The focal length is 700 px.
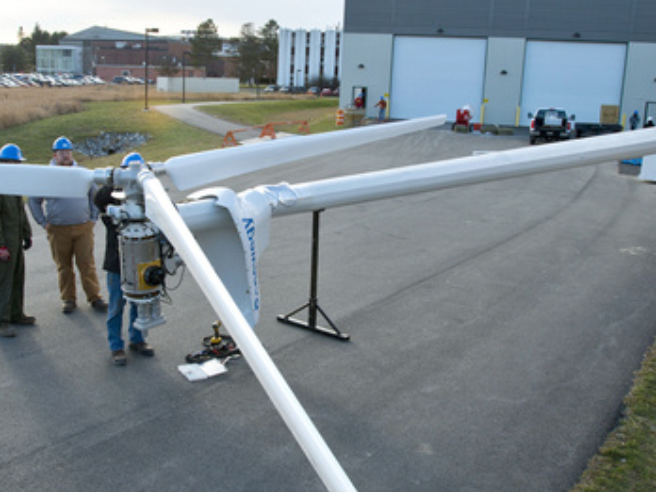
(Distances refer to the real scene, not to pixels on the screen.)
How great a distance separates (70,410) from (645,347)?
7359 mm

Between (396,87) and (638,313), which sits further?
(396,87)

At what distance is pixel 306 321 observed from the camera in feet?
32.6

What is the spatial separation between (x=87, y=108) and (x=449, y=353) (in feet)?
147

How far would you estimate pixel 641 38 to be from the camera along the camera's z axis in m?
44.7

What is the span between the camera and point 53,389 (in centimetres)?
757

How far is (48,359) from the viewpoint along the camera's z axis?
8307 millimetres

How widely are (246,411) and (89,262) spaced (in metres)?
3.95

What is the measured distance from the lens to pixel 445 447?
683cm

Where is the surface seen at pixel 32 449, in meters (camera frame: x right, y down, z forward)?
(-2.77, 1.91, 6.39)

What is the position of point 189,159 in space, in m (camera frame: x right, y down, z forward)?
(-1.36, -0.84, 6.70)

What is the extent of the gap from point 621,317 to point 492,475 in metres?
5.38

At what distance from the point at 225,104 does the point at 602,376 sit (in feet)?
174

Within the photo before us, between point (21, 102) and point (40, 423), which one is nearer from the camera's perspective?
point (40, 423)

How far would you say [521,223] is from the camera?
17437 millimetres

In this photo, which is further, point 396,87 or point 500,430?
point 396,87

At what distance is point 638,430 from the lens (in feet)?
23.5

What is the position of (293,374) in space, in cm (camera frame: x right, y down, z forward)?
(-44, 153, 833)

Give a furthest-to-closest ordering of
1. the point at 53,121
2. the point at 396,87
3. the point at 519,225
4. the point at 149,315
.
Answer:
the point at 396,87 > the point at 53,121 > the point at 519,225 > the point at 149,315

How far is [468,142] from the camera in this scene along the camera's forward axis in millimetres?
35740

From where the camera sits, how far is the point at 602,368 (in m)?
8.85

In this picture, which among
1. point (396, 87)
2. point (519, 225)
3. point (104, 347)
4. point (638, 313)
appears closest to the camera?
point (104, 347)

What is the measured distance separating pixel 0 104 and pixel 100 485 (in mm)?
47612
